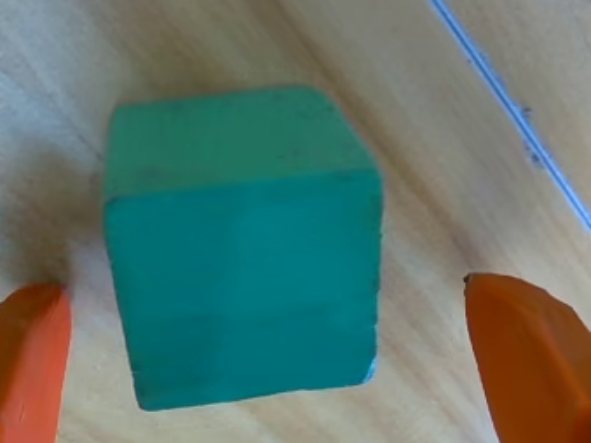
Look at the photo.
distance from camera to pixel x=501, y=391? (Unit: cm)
12.6 cm from the camera.
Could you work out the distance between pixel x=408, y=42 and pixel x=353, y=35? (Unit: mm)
I get 11 mm.
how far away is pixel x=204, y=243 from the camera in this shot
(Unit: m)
The camera is 0.098 m from pixel x=204, y=243.
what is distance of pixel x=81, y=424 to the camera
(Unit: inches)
Looks like 6.4 in.
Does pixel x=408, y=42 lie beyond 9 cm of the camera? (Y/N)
Y
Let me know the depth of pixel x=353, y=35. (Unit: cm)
Pixel x=353, y=35 sits about 13.1 cm away.
